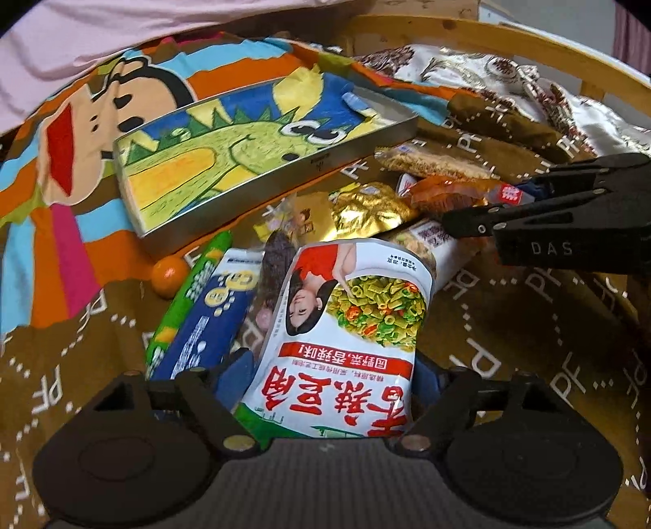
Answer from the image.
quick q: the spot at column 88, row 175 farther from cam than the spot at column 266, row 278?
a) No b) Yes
b) Yes
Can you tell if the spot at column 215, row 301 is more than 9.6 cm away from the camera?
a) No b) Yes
b) Yes
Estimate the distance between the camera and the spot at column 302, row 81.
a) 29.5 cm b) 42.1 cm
b) 42.1 cm
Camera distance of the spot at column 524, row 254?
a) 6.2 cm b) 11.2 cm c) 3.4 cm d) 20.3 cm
b) 11.2 cm
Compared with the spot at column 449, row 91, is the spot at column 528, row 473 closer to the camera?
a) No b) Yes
b) Yes
